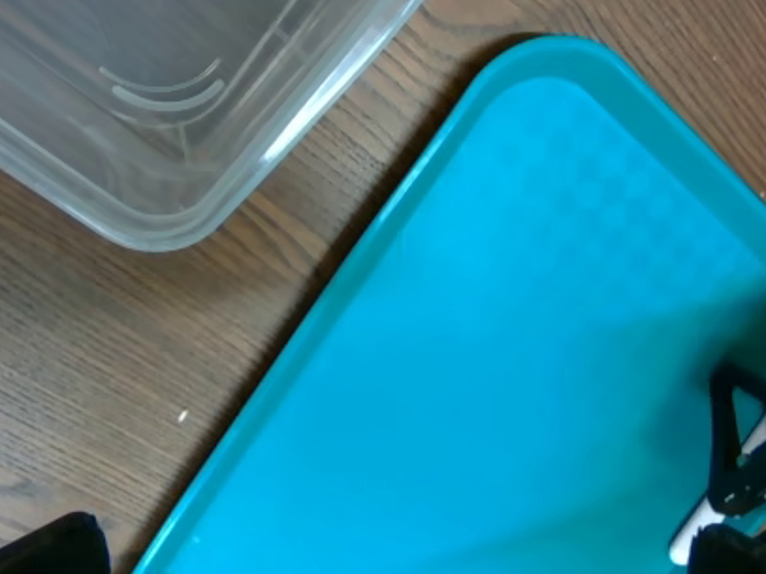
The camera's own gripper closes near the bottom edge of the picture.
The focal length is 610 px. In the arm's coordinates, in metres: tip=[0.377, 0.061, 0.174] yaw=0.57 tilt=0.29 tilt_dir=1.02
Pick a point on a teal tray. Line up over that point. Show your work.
Teal tray: at (445, 492)
Spot straight below the gripper: (287, 274)
Gap right in the image ≈ 0.075 m
Gap up in the image ≈ -0.120 m
Image right, in the arm's axes = (cos(yaw), sin(yaw)) = (cos(0.57), sin(0.57)) = (0.842, 0.540)
Image up, in the arm's axes = (-sin(yaw), cos(yaw)) = (-0.540, 0.842)
Move = gap right × image right + gap up × image up = 0.075 × (0.842, 0.540) + (-0.120) × (-0.540, 0.842) = (0.128, -0.061) m
New position = tip + move = (0.377, 0.061) + (0.128, -0.061) = (0.505, 0.000) m
Length of the move = √(0.128² + (-0.061)²) = 0.142 m
Lined up to begin with (within 0.02 m)? 0.142 ≥ 0.02, so no
